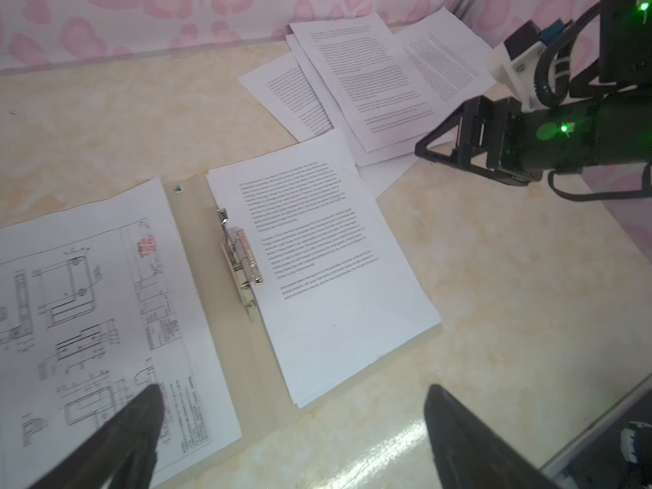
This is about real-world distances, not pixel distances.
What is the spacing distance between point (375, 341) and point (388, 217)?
0.169 metres

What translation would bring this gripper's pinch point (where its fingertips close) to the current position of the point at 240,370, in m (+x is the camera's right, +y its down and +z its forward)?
(-0.083, 0.079, 0.199)

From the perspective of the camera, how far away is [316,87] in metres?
0.481

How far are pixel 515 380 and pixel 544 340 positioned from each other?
0.253 feet

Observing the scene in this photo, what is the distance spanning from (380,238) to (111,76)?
468 millimetres

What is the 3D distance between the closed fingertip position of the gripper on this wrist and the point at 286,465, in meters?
0.244

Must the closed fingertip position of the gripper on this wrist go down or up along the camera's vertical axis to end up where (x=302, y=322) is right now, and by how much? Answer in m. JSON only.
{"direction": "down", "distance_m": 0.038}

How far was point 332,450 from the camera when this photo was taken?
293 millimetres

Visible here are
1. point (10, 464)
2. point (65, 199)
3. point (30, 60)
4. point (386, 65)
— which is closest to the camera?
point (10, 464)

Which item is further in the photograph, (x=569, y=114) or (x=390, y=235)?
(x=390, y=235)

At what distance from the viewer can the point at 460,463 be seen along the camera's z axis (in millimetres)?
83

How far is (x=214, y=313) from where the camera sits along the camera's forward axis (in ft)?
1.002

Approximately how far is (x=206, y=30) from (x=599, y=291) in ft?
2.494

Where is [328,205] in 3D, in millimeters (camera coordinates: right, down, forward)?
(0, -53, 399)

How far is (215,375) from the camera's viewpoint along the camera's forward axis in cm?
28.3

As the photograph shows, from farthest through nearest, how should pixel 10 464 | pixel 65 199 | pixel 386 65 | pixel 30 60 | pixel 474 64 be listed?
pixel 474 64 > pixel 386 65 > pixel 30 60 > pixel 65 199 > pixel 10 464

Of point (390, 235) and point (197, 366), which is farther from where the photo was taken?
point (390, 235)

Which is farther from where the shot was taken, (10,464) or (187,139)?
(187,139)

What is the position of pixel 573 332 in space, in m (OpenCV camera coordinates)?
(0.344, 0.116, 0.433)

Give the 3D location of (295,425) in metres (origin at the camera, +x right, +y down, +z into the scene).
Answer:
(-0.034, 0.180, 0.290)

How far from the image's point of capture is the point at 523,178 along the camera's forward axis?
13.31 inches

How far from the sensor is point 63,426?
0.761 feet

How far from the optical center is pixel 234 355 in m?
0.296

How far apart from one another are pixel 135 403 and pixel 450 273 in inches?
16.10

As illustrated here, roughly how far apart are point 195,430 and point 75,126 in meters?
0.402

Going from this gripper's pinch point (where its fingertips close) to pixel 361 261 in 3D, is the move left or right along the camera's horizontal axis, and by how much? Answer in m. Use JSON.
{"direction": "right", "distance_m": 0.057}

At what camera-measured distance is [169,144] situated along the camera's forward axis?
1.212 ft
